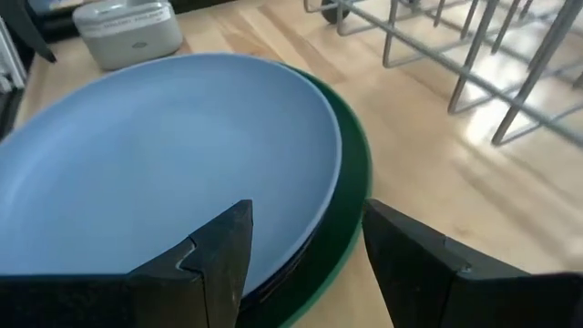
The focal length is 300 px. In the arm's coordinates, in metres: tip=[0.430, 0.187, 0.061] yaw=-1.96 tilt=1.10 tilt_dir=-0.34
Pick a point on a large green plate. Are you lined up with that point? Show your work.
Large green plate: pixel (292, 299)
Where the gripper would land if it went straight down: (321, 252)
Offset right in the image ≈ -0.013 m
Offset up in the image ≈ -0.021 m
Image right, in the arm's axes = (cos(yaw), sin(yaw)) = (cos(-1.96), sin(-1.96)) = (-0.379, -0.925)
Image up, in the arm's axes = (-sin(yaw), cos(yaw)) = (0.925, -0.379)
Move = offset right × image right + offset up × image up = -0.013 × (-0.379, -0.925) + (-0.021) × (0.925, -0.379) = (-0.014, 0.020) m
Goal = tip + move = (0.430, 0.187) + (-0.014, 0.020) = (0.416, 0.207) m
Length of the move = √((-0.014)² + 0.020²) = 0.024 m
Lined up (within 0.02 m)? 0.024 ≥ 0.02, so no
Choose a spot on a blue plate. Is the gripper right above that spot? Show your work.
Blue plate: pixel (199, 131)
Where the gripper would land if it went straight down: (321, 252)
Offset right in the image ≈ -0.079 m
Offset up in the image ≈ 0.095 m
Image right, in the arm's axes = (cos(yaw), sin(yaw)) = (cos(-1.96), sin(-1.96)) = (-0.379, -0.925)
Image up, in the arm's axes = (-sin(yaw), cos(yaw)) = (0.925, -0.379)
Move = offset right × image right + offset up × image up = -0.079 × (-0.379, -0.925) + 0.095 × (0.925, -0.379) = (0.118, 0.037) m
Goal = tip + move = (0.430, 0.187) + (0.118, 0.037) = (0.548, 0.224) m
Length of the move = √(0.118² + 0.037²) = 0.124 m
Lined up (within 0.02 m)? 0.124 ≥ 0.02, so no
